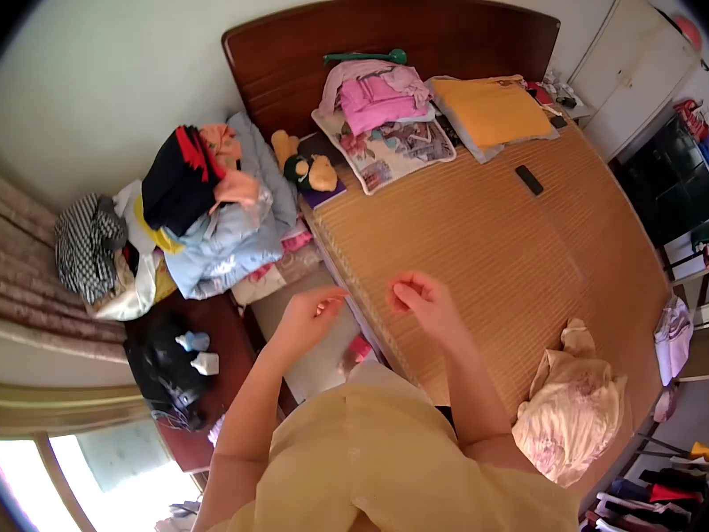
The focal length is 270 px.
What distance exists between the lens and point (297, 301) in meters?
0.380

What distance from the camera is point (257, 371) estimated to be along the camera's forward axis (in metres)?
0.347

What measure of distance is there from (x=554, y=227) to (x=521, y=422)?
2.702 ft

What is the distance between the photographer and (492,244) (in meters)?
0.934

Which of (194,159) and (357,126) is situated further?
(357,126)

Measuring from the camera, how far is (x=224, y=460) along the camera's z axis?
0.273 meters

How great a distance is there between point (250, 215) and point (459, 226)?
0.709 m

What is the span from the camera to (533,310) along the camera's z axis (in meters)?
0.865

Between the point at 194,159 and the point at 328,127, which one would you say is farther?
the point at 328,127

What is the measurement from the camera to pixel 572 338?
2.504 ft

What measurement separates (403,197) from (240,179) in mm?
564

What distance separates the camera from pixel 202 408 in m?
0.814

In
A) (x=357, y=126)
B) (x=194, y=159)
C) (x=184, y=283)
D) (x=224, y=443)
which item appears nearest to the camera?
(x=224, y=443)

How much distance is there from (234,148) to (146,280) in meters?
0.553

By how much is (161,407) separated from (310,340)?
35.56 inches

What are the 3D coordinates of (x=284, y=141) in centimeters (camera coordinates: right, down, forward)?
(-24.8, -43.8, 86.9)

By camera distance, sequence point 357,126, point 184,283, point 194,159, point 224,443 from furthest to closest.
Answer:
point 357,126, point 184,283, point 194,159, point 224,443

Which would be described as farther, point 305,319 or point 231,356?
point 231,356

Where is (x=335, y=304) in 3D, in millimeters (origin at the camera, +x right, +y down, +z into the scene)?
(-29, 59, 421)

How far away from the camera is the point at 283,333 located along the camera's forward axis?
0.369 meters

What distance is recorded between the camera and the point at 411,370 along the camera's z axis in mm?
798

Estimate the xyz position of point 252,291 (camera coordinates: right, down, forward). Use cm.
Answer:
(-39.1, 9.5, 99.2)

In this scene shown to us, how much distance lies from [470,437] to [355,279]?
639 mm
